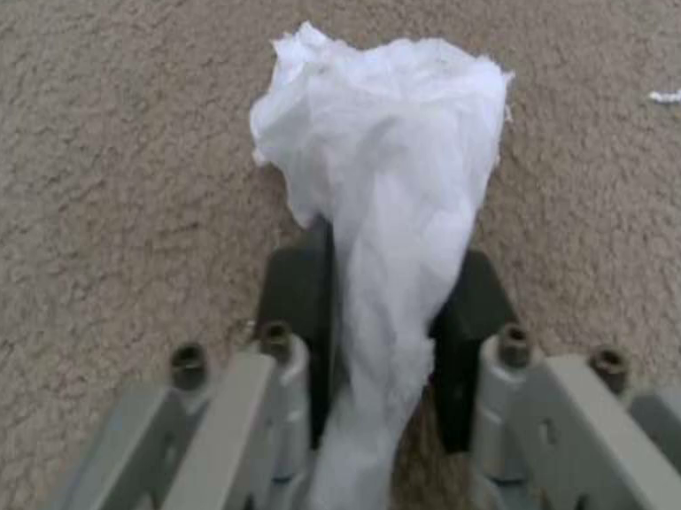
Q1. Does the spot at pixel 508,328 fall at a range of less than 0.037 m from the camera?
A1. No

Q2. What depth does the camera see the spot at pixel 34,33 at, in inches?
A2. ~6.0 in

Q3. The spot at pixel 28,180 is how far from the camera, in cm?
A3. ~13.2 cm

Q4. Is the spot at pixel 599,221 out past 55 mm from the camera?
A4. Yes

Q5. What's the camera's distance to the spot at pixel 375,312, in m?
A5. ~0.097 m

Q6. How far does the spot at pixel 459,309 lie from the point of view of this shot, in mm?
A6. ~91 mm

